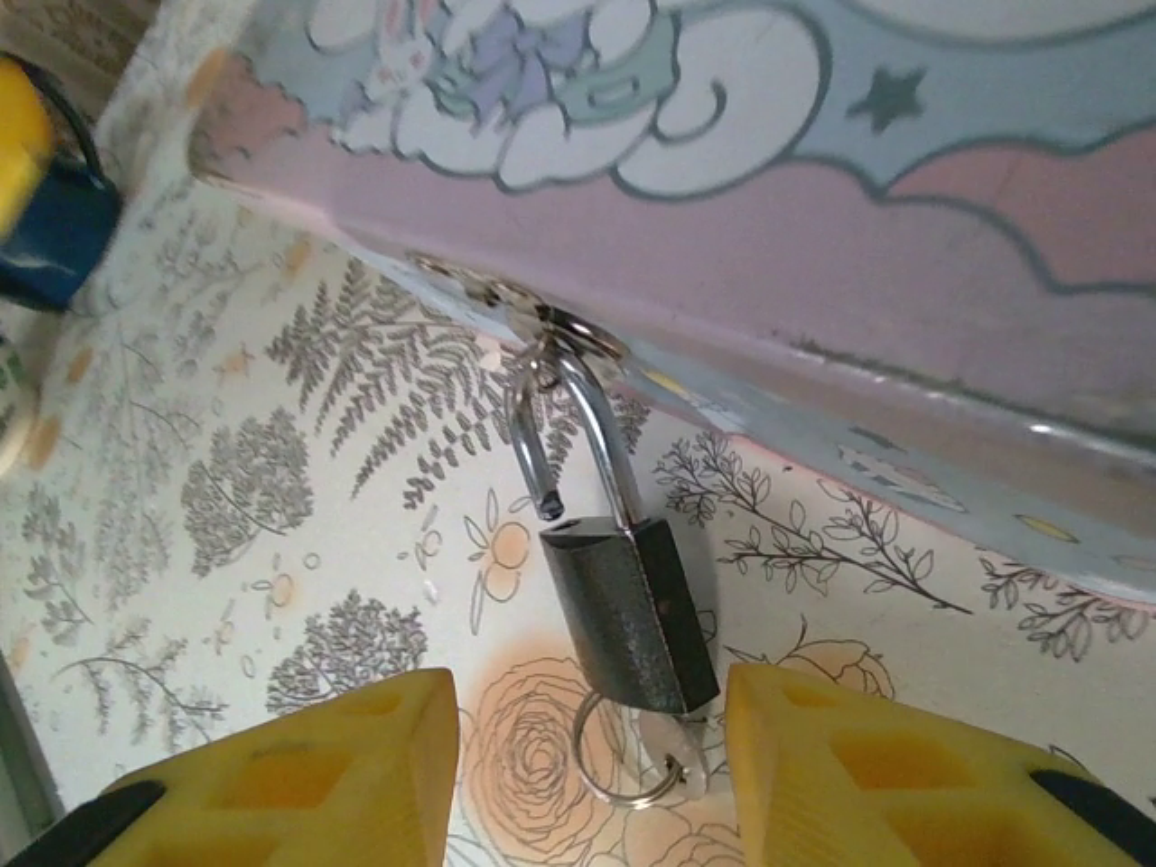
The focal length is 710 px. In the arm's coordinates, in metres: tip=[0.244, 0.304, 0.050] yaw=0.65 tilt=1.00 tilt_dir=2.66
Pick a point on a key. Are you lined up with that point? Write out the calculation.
Key: at (696, 745)
Spot straight below the gripper: (677, 709)
Gap right in the picture ≈ -0.002 m
Gap up in the picture ≈ -0.005 m
Picture right, in the arm's axes = (cos(yaw), sin(yaw)) = (cos(0.65), sin(0.65)) = (0.796, 0.605)
Picture up, in the arm's axes = (-sin(yaw), cos(yaw)) = (-0.605, 0.796)
Move = gap right * picture right + gap up * picture up = -0.002 * (0.796, 0.605) + (-0.005) * (-0.605, 0.796) = (0.001, -0.005) m
New position = tip + move = (0.244, 0.304) + (0.001, -0.005) = (0.245, 0.299) m
Length of the move = sqrt(0.001^2 + (-0.005)^2) = 0.005 m
Lined up (within 0.02 m)? 0.005 < 0.02, so yes
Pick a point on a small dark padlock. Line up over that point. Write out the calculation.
Small dark padlock: at (624, 605)
Spot straight below the gripper: (677, 709)
Gap right in the picture ≈ -0.004 m
Gap up in the picture ≈ 0.016 m
Picture right, in the arm's axes = (cos(yaw), sin(yaw)) = (cos(0.65), sin(0.65)) = (0.796, 0.605)
Picture up, in the arm's axes = (-sin(yaw), cos(yaw)) = (-0.605, 0.796)
Move = gap right * picture right + gap up * picture up = -0.004 * (0.796, 0.605) + 0.016 * (-0.605, 0.796) = (-0.013, 0.010) m
New position = tip + move = (0.244, 0.304) + (-0.013, 0.010) = (0.231, 0.314) m
Length of the move = sqrt((-0.013)^2 + 0.010^2) = 0.016 m
Lined up before the move (within 0.02 m)? 0.016 < 0.02, so yes
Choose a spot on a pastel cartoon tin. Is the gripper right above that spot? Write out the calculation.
Pastel cartoon tin: at (867, 235)
Spot straight below the gripper: (677, 709)
Gap right in the picture ≈ 0.050 m
Gap up in the picture ≈ 0.029 m
Picture right, in the arm's axes = (cos(yaw), sin(yaw)) = (cos(0.65), sin(0.65)) = (0.796, 0.605)
Picture up, in the arm's axes = (-sin(yaw), cos(yaw)) = (-0.605, 0.796)
Move = gap right * picture right + gap up * picture up = 0.050 * (0.796, 0.605) + 0.029 * (-0.605, 0.796) = (0.022, 0.053) m
New position = tip + move = (0.244, 0.304) + (0.022, 0.053) = (0.266, 0.357) m
Length of the move = sqrt(0.022^2 + 0.053^2) = 0.057 m
Lined up (within 0.02 m)? 0.057 >= 0.02, so no
